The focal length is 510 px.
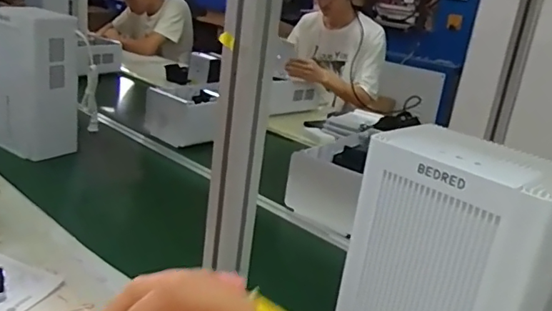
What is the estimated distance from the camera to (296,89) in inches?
76.53

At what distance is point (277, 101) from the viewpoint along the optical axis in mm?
1956

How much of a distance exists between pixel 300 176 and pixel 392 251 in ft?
1.940

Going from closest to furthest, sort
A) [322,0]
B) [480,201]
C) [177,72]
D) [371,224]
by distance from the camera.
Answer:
[480,201] → [371,224] → [322,0] → [177,72]

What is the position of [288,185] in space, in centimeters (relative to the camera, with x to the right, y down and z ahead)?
(2.8, 6.7, 116.0)

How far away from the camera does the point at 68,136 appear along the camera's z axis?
53.74 inches

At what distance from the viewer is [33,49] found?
4.033ft

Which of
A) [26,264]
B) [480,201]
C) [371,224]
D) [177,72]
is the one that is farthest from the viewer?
[177,72]

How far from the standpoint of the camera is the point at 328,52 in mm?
2189

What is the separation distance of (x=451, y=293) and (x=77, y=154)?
1060mm

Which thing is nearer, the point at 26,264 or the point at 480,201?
the point at 480,201

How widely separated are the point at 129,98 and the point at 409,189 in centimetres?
219.0

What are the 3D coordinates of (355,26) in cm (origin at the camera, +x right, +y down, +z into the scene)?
(31.7, -51.3, 206.3)

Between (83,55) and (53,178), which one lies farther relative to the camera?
(83,55)

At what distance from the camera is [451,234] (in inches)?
20.45

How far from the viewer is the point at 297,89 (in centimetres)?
194.3

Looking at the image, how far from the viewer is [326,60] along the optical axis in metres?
2.116

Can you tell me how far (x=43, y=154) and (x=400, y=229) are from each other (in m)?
1.107

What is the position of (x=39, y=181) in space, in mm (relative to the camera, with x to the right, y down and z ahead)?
(-604, 68, 1275)

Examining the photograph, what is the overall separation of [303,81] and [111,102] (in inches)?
35.75

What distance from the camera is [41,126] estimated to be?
4.355ft

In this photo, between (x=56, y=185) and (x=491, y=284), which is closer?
(x=491, y=284)

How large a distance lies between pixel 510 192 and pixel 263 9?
0.284 metres
